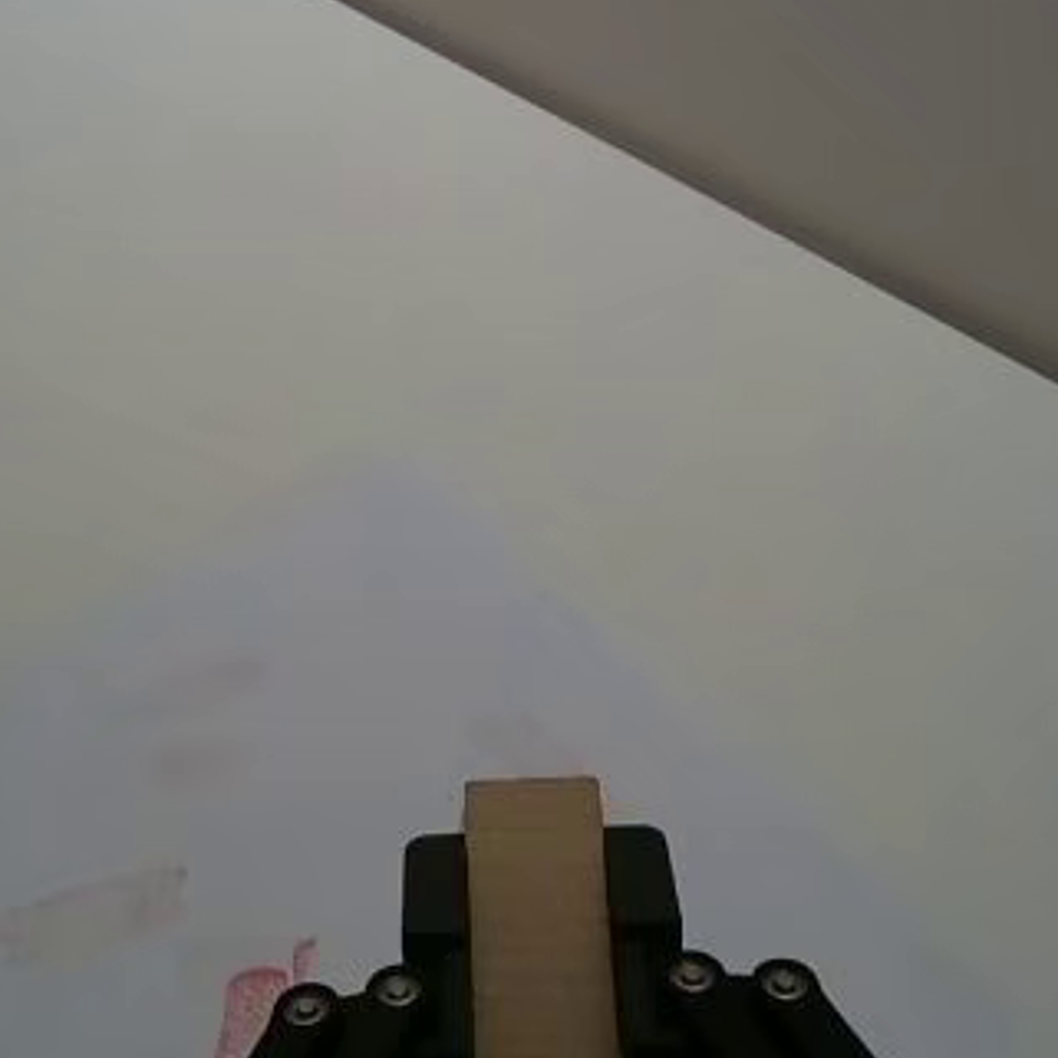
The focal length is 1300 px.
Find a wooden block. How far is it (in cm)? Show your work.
Pixel: (538, 832)
Endpoints: (471, 961), (606, 954)
Size in the image = √((606 − 471)² + (961 − 954)²) = 135 px
True size ≈ 1.6 cm
Distance = focal length × true size ÷ size in the image = 1300 × 1.6 ÷ 135 = 15.4 cm
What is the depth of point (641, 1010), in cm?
14.7
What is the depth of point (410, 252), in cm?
39.8
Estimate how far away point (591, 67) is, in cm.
43.2
